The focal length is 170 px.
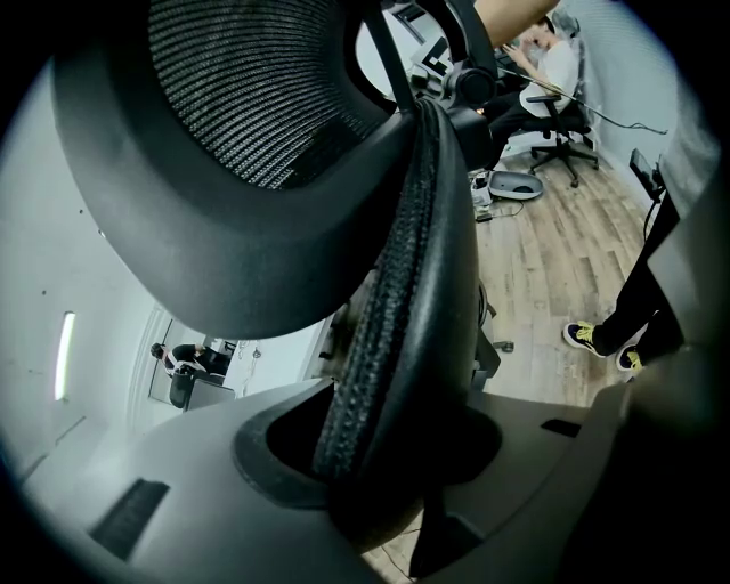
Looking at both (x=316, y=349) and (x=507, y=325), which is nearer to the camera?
(x=316, y=349)

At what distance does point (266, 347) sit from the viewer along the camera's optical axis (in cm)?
79.1

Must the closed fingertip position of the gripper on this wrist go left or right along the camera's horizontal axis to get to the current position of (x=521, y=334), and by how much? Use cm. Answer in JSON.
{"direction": "right", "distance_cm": 82.0}

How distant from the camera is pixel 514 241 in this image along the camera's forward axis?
92.8 cm

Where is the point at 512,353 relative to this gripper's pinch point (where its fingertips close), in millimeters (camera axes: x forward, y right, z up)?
(596, 759, -261)

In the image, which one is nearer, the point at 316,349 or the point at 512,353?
the point at 316,349

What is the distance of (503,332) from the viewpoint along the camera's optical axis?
783 millimetres

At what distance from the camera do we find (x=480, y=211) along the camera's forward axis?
47.58 inches

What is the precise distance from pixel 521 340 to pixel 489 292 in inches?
13.50

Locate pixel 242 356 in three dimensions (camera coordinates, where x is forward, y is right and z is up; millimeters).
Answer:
(1017, -857, -448)

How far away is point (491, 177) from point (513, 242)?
648mm

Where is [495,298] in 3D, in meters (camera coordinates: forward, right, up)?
(0.891, 0.784, -0.034)

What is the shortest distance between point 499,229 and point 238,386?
2045 millimetres

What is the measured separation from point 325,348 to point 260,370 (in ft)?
3.465

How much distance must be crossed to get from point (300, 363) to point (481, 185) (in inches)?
69.43

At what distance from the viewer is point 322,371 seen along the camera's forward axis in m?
1.618

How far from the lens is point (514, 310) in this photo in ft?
2.575

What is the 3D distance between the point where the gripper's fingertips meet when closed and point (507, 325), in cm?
103.6

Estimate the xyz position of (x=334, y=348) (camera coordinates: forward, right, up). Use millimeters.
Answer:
(1653, -300, -557)

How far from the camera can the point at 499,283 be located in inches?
35.80

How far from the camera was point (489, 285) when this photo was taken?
94.4 cm

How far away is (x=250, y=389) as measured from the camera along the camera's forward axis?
702 mm

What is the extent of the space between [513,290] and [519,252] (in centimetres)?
28.3
